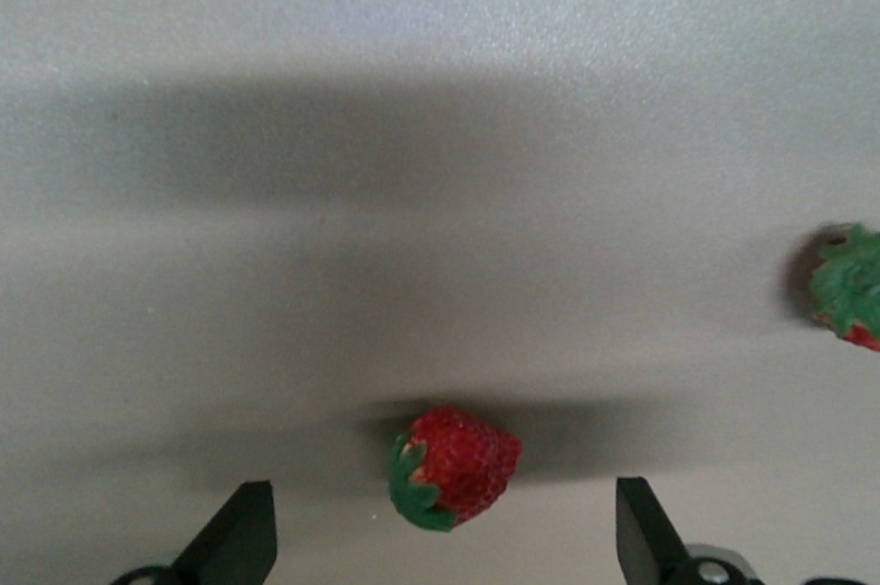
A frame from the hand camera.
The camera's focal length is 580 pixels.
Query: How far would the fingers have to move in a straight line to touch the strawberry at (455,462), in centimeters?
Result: About 2.0 centimeters.
